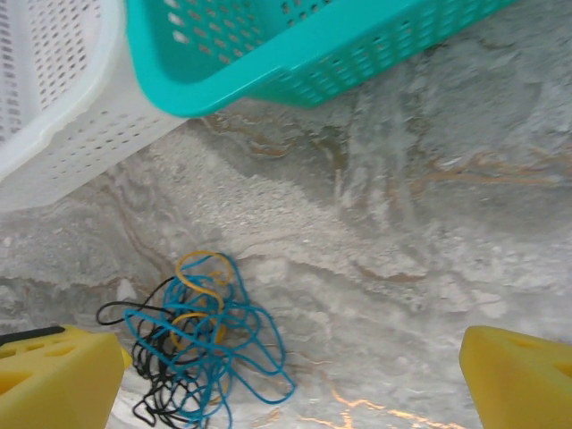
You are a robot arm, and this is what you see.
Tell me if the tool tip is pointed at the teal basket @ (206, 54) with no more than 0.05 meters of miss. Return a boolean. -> false
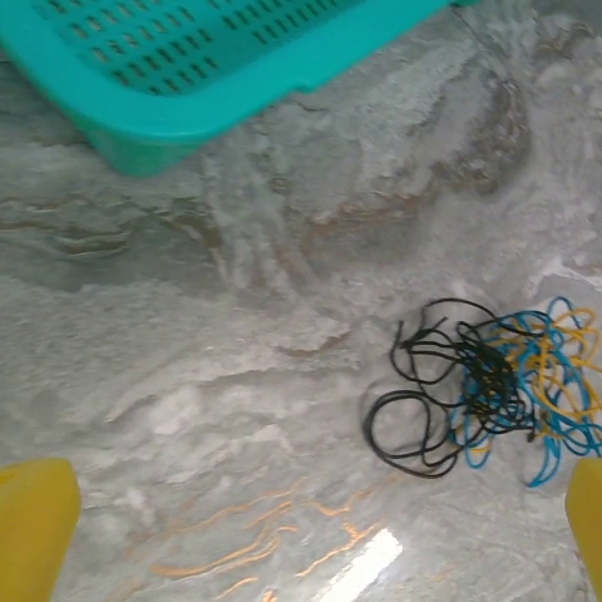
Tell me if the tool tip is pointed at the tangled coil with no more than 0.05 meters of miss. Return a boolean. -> false
